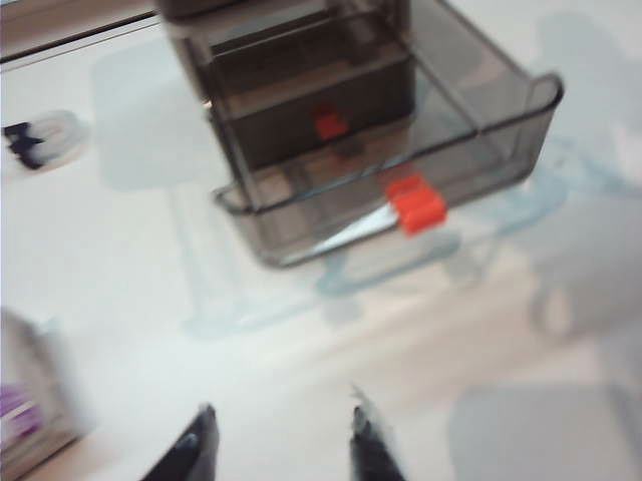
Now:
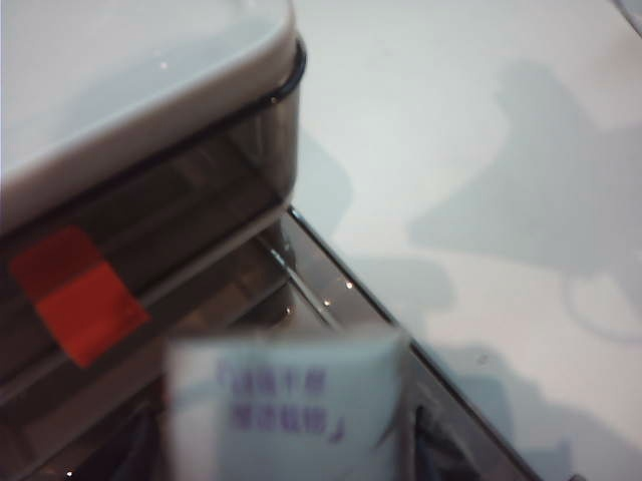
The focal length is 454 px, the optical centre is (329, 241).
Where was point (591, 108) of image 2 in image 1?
out of view
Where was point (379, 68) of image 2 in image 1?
out of view
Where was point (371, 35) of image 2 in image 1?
out of view
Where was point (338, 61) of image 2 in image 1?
out of view
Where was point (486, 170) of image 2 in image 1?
[602, 56]
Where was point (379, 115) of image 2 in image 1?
[515, 21]
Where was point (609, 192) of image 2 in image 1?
out of view
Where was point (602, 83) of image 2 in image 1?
out of view
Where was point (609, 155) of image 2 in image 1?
out of view
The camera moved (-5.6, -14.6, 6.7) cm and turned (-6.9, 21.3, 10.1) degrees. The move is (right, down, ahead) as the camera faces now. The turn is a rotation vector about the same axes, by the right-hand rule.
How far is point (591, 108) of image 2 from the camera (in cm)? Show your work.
Same point in image 1: out of view, so can't triangulate
Depth: about 30.3 cm
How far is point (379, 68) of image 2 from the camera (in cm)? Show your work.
Same point in image 1: out of view, so can't triangulate
Depth: about 30.8 cm
